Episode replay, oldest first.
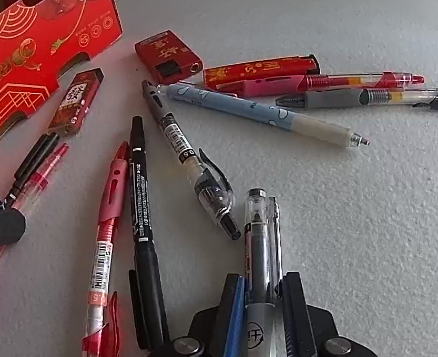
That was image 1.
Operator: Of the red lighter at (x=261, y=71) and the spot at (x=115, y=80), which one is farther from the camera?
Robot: the spot at (x=115, y=80)
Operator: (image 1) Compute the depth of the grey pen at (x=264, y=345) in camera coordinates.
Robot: around 10.0 centimeters
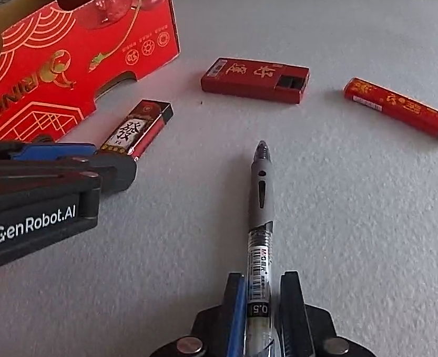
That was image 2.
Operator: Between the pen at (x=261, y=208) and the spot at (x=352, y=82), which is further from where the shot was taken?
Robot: the spot at (x=352, y=82)
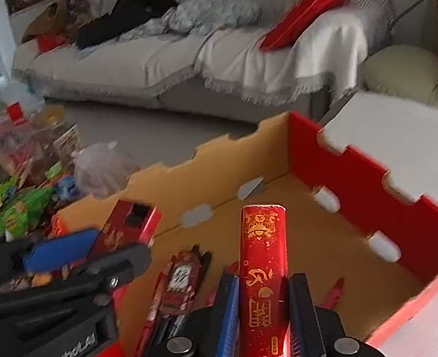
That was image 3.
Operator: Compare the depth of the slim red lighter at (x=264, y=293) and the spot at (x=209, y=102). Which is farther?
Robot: the spot at (x=209, y=102)
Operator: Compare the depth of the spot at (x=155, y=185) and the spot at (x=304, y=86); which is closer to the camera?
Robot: the spot at (x=155, y=185)
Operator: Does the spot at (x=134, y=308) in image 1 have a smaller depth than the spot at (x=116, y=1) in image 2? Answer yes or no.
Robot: yes
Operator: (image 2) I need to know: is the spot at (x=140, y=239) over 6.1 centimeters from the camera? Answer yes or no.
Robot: yes
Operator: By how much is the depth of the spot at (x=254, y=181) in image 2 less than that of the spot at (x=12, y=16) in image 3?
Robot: 304.2 centimeters
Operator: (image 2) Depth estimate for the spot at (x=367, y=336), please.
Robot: around 10.5 centimeters
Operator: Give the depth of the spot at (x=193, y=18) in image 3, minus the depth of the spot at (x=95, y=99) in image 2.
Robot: 131.8 centimeters
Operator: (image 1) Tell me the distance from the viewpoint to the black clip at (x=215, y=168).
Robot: around 16.9 centimeters
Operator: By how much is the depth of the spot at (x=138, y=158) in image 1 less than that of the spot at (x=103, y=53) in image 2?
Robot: 3.3 centimeters
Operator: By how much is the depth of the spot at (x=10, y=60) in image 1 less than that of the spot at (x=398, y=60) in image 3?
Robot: 66.2 centimeters
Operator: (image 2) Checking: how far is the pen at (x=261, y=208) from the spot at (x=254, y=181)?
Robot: around 1.7 centimeters
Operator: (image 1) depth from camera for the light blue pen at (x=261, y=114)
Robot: around 18.1 centimeters
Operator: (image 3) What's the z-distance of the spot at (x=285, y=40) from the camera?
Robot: around 108.3 centimeters
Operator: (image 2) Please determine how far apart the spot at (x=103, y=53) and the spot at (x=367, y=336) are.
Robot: around 22.6 centimeters
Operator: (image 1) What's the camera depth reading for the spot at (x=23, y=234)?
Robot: around 15.9 centimeters
